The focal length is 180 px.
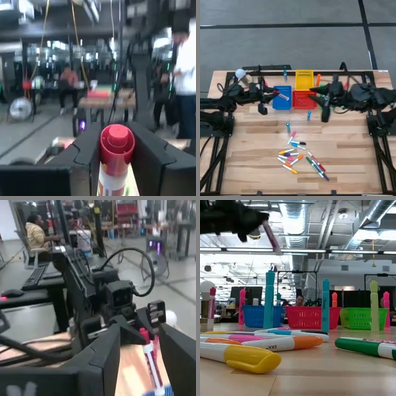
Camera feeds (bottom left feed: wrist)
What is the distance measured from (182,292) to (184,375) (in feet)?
10.503

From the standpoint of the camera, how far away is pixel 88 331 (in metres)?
0.339

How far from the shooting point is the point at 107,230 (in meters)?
5.847

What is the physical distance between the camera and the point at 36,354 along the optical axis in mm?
638

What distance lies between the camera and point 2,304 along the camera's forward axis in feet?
3.497

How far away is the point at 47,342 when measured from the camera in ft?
2.558

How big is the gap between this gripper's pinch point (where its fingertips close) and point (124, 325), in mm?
219

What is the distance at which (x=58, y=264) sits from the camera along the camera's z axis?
619 millimetres

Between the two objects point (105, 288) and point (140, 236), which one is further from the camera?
point (140, 236)

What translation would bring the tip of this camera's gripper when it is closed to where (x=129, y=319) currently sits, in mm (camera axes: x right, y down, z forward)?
(40, 25, 256)

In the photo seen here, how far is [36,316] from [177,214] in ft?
13.899

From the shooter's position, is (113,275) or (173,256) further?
(173,256)

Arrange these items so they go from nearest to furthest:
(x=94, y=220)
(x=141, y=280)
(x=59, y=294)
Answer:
(x=59, y=294), (x=94, y=220), (x=141, y=280)

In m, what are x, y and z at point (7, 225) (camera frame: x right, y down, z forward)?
(-2.251, -1.828, 4.762)

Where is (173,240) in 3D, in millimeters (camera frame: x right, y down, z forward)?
(2202, -1672, 4867)

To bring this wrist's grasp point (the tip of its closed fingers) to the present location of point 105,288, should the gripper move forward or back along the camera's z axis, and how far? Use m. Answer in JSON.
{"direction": "forward", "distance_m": 0.278}

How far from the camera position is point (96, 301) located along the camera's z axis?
47.2 cm

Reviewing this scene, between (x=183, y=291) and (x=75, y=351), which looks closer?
(x=75, y=351)

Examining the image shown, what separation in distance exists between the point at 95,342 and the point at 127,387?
0.539 m

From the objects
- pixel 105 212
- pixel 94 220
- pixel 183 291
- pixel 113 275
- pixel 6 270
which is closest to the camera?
pixel 113 275

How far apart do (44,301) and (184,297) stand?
240.0 centimetres

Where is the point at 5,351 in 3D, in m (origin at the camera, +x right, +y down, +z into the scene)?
(-0.364, 0.212, 0.755)

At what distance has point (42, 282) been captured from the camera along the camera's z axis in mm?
1087

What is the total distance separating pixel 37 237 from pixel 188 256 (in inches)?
153.23

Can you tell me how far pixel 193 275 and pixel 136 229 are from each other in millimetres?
2798

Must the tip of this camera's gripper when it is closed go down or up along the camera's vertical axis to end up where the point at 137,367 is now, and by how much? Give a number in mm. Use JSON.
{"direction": "down", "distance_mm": 225}

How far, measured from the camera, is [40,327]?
7.894 feet
